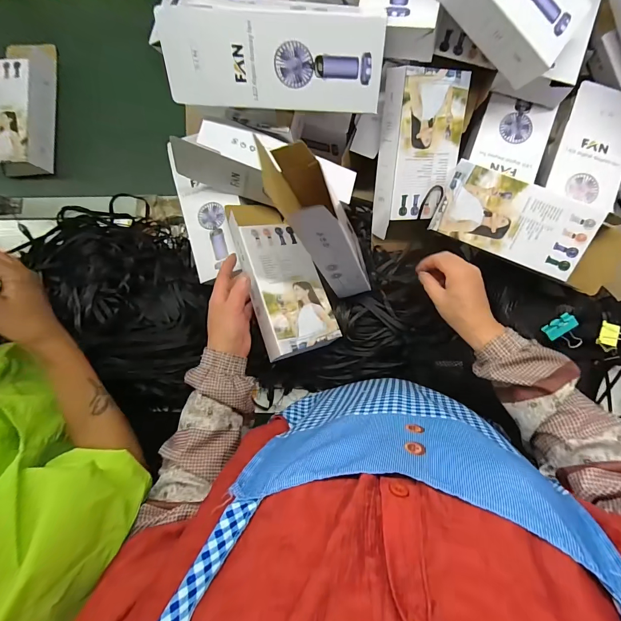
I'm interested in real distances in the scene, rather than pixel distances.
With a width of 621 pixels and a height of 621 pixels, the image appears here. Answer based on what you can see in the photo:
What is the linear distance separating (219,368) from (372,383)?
202 millimetres

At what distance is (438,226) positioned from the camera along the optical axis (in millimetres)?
454

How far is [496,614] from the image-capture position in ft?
0.560

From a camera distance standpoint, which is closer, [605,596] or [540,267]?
[605,596]

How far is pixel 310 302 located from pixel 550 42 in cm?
41.9

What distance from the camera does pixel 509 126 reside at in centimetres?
46.9

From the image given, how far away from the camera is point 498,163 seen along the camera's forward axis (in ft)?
1.550

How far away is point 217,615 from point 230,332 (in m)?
0.293

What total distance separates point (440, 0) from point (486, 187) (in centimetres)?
22.1

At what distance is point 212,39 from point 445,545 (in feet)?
1.689

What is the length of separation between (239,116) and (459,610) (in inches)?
21.28

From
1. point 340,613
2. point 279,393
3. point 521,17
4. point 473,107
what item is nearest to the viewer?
point 340,613

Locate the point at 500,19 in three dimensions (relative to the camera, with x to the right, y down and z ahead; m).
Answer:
(0.212, -0.323, 0.353)

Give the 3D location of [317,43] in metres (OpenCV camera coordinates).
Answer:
(0.010, -0.303, 0.377)

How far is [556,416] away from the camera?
13.15 inches

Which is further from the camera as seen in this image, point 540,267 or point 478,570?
point 540,267

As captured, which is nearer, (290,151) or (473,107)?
(290,151)

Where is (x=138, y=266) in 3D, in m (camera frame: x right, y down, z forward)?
(-0.281, -0.076, 0.592)

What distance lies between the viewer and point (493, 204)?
0.426 metres

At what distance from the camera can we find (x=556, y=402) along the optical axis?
0.334 m

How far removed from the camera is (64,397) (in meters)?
0.392

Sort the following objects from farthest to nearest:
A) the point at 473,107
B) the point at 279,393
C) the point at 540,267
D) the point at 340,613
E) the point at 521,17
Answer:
the point at 279,393 → the point at 473,107 → the point at 540,267 → the point at 521,17 → the point at 340,613

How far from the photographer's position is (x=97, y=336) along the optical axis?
53.1cm
